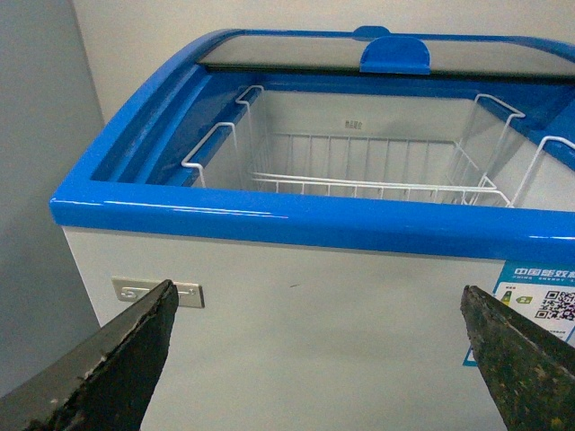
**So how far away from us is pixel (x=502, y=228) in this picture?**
21.5 cm

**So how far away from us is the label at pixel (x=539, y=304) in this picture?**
24.2 cm

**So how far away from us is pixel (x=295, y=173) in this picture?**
77.4 cm

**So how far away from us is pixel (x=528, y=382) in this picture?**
7.6 cm

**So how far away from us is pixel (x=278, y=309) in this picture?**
26.4 cm

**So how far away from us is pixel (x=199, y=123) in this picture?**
40.6 cm

